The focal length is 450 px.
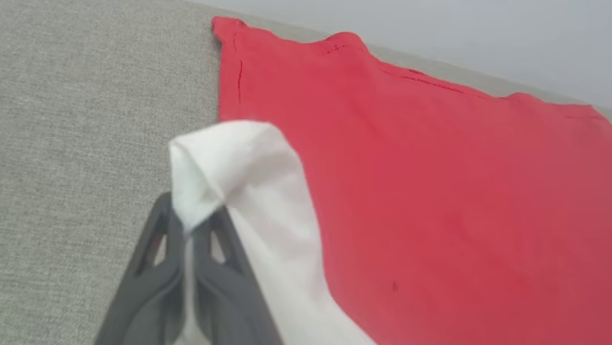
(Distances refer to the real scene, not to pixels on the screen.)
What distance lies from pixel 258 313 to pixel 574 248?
0.269 metres

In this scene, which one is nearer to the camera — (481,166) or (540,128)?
(481,166)

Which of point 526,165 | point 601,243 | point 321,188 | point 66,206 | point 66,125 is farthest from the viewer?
point 526,165

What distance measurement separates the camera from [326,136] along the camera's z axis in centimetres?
27.7

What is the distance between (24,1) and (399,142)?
273 millimetres

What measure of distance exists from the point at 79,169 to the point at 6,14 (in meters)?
0.155

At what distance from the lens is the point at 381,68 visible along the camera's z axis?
14.91 inches

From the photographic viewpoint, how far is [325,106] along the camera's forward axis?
0.304m

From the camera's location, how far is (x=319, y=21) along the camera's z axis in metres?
0.592

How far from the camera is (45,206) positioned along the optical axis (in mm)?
171

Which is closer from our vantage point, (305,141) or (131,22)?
(305,141)

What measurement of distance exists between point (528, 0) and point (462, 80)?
0.907ft

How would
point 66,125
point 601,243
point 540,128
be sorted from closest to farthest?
point 66,125, point 601,243, point 540,128

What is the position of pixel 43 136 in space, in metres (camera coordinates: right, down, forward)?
(-0.123, -0.017, 0.196)

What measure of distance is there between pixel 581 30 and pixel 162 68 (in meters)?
0.618

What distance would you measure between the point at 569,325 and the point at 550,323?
0.037ft

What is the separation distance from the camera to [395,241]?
0.235 meters

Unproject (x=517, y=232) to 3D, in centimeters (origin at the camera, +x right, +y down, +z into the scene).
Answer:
(11.5, 3.3, 27.7)

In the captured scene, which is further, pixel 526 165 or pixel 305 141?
pixel 526 165

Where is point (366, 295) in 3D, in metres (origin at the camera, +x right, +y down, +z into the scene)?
(0.025, 0.053, 0.205)

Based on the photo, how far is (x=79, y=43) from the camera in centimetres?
26.5

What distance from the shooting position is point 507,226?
0.912 feet

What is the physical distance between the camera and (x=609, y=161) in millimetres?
399
